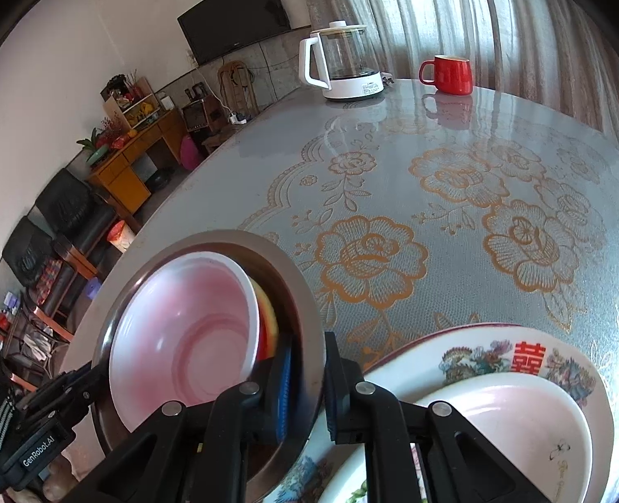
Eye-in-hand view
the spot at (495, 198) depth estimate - 7.7 inches
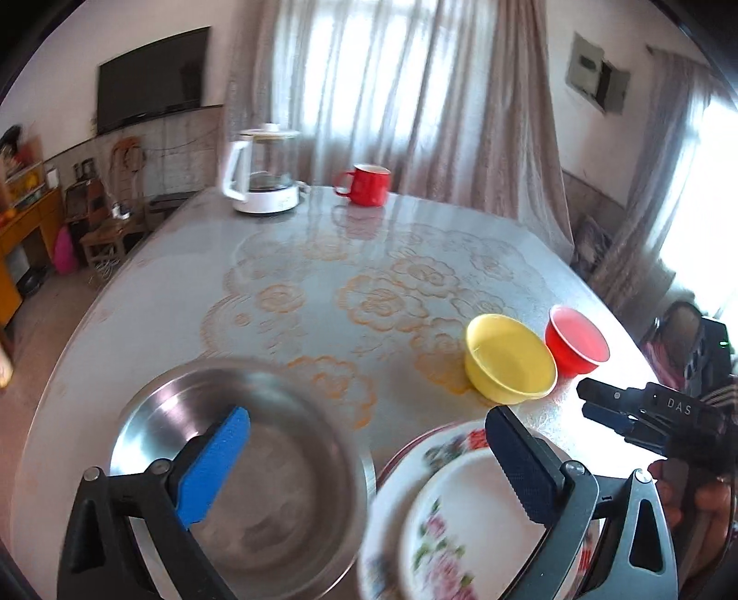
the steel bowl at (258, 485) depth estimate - 6.6 inches
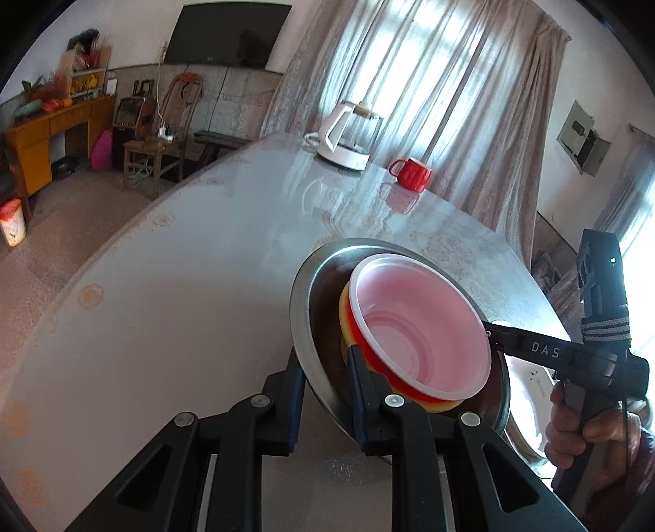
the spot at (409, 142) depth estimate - 60.1 inches
